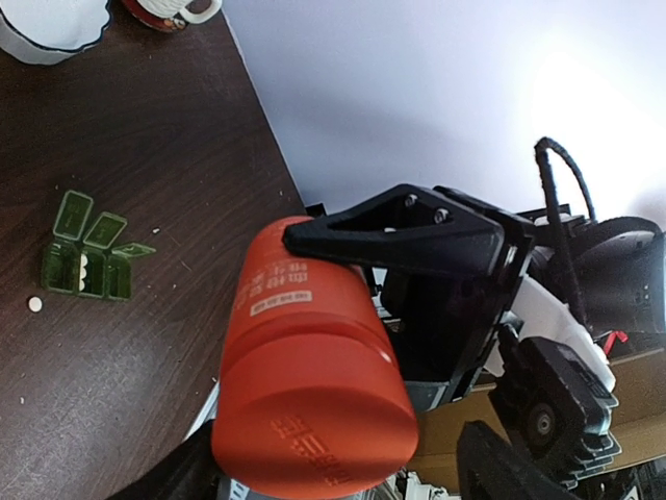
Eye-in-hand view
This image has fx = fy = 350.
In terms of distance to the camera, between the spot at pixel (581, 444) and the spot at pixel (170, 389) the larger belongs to the spot at pixel (170, 389).
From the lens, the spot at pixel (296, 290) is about 0.100 m away.
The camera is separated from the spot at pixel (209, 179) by 0.444 m.
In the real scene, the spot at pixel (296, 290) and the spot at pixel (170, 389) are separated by 0.300 m, point to point.
